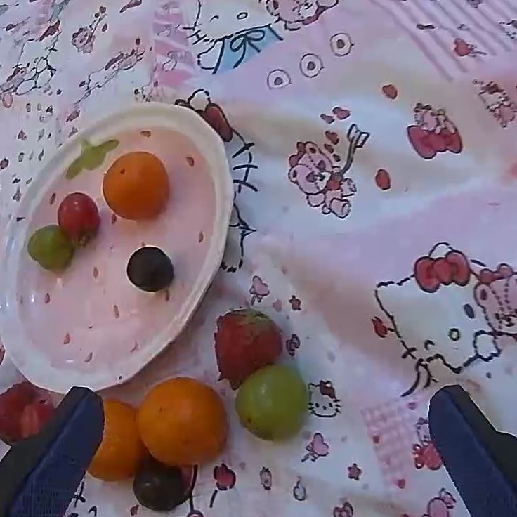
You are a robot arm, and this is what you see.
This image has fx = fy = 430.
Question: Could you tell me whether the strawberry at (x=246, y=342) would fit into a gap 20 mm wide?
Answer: No

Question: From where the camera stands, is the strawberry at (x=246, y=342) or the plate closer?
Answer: The strawberry

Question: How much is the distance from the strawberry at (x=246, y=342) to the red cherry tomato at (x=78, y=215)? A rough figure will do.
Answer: 161 mm

